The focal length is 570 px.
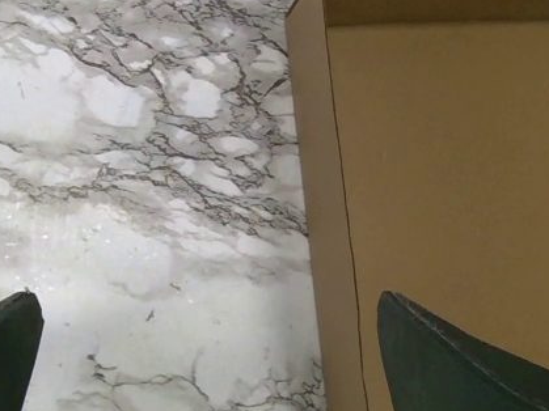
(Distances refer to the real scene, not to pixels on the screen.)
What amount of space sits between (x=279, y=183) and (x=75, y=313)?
0.415 ft

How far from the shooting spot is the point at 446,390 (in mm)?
104

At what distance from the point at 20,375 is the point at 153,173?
0.17 m

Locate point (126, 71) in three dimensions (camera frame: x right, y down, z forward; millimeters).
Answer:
(-78, -70, 294)

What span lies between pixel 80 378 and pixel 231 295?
0.286 ft

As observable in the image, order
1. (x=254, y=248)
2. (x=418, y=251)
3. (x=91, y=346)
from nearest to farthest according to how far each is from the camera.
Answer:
(x=91, y=346) → (x=254, y=248) → (x=418, y=251)

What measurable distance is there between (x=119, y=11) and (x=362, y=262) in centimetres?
18.7

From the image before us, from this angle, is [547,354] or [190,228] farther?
[547,354]

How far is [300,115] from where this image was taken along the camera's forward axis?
0.30 metres

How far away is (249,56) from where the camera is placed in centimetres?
31.3

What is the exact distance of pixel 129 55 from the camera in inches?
11.63

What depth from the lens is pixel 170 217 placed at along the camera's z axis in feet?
0.96

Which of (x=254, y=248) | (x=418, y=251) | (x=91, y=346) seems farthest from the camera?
(x=418, y=251)

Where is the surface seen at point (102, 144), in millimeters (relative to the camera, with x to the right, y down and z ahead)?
(-88, -31, 288)

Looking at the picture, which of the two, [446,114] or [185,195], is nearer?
[185,195]

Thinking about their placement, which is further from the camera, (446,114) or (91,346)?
(446,114)

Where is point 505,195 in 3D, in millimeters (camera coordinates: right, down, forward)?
(135, -5, 345)

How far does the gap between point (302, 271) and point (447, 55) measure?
15.4cm

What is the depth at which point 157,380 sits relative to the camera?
28.5 centimetres

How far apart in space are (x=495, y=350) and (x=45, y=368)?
23.2 cm

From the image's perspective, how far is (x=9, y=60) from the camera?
279 millimetres

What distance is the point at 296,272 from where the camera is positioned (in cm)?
30.9

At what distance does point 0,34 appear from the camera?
279 millimetres
